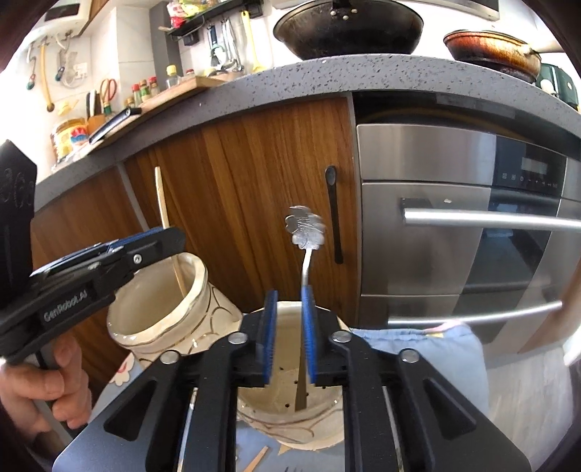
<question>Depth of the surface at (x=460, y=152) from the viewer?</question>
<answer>20.8 cm</answer>
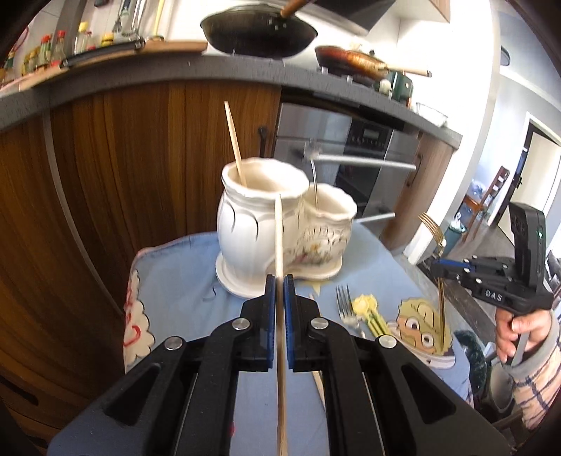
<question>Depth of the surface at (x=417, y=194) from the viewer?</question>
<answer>85.5 cm</answer>
